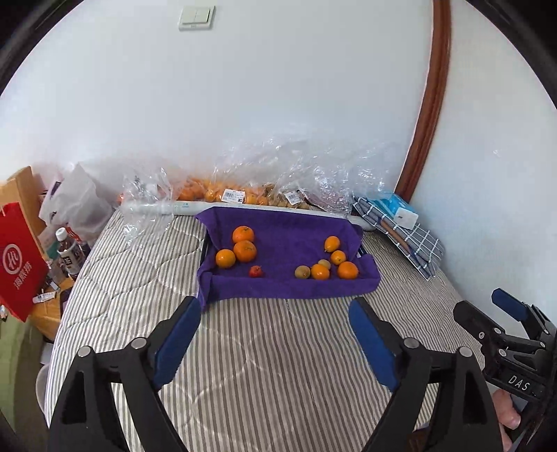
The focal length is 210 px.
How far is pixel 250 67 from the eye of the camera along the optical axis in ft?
1.374

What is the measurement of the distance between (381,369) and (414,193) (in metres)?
0.842

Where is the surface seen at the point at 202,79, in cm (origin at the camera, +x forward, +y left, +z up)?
(41.3, 18.9, 41.9)

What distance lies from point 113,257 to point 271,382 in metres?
0.364

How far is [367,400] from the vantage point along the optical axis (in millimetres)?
217

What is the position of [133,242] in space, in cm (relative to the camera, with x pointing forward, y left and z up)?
(37.8, 29.6, -0.3)

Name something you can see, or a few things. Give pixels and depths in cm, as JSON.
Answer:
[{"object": "small red fruit", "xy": [255, 271], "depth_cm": 35.5}, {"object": "purple towel", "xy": [285, 285], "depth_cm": 33.1}]

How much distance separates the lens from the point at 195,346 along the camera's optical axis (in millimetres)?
251

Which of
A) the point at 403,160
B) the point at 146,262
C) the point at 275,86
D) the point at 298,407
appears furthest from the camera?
the point at 403,160

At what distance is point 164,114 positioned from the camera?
17.51 inches

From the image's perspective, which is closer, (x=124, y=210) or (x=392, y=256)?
(x=124, y=210)

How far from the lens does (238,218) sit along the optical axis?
1.532 ft

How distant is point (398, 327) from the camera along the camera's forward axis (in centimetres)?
32.2

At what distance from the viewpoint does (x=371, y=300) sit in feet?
1.209

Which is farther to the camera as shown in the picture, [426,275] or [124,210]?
[426,275]

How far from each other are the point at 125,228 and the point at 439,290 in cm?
74.2

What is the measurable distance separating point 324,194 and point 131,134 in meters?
0.579

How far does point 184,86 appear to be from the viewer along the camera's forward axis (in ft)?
1.354
